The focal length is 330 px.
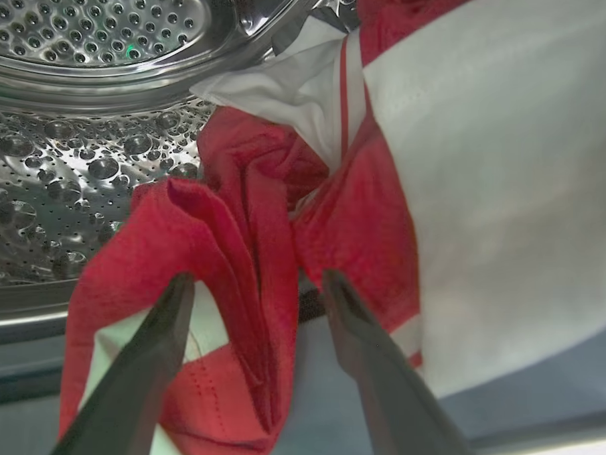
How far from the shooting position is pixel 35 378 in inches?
4.34

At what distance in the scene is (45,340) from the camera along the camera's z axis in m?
0.118

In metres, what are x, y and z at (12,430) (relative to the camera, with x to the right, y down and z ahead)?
(-0.101, 0.072, 0.095)

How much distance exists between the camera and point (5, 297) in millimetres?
126

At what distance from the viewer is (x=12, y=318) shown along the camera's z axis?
117mm

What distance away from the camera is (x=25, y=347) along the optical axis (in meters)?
0.114

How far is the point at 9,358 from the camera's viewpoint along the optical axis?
109 mm

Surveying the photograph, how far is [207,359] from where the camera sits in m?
0.102

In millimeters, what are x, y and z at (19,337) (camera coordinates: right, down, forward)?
(-115, 45, 114)

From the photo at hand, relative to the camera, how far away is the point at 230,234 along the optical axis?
0.112m

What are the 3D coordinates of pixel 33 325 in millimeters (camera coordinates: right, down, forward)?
(-112, 41, 119)

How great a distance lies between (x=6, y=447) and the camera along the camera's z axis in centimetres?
9.1
